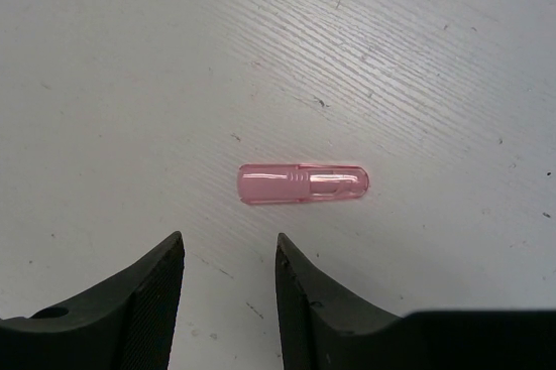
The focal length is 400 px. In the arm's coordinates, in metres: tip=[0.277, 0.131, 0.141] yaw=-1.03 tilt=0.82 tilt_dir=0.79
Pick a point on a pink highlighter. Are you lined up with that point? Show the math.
Pink highlighter: at (263, 183)
Spot straight below the gripper: (282, 204)
Offset right in the image ~ -0.012 m
Offset up in the image ~ 0.014 m
Image right, in the arm's axes = (cos(yaw), sin(yaw)) = (cos(-1.03), sin(-1.03)) = (0.515, -0.857)
Image up, in the arm's axes = (-sin(yaw), cos(yaw)) = (0.857, 0.515)
Move = offset right * image right + offset up * image up = -0.012 * (0.515, -0.857) + 0.014 * (0.857, 0.515) = (0.006, 0.017) m
Target = tip + move = (0.277, 0.131) + (0.006, 0.017) = (0.283, 0.148) m
Length of the move = sqrt(0.006**2 + 0.017**2) = 0.018 m
Lined up (within 0.02 m)? 0.018 < 0.02, so yes
